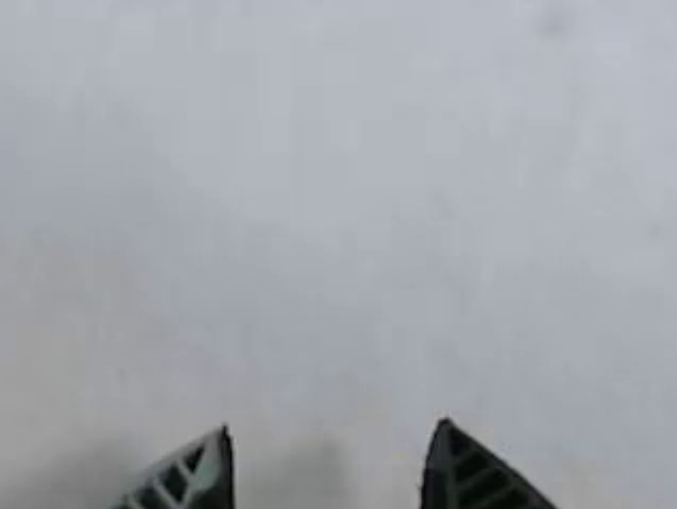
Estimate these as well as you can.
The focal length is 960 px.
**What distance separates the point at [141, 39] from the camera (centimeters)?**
13.9 cm

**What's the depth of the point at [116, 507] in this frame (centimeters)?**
10.4 cm

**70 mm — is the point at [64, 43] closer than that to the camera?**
no

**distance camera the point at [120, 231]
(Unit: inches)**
5.3 in

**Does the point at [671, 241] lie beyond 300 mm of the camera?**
no

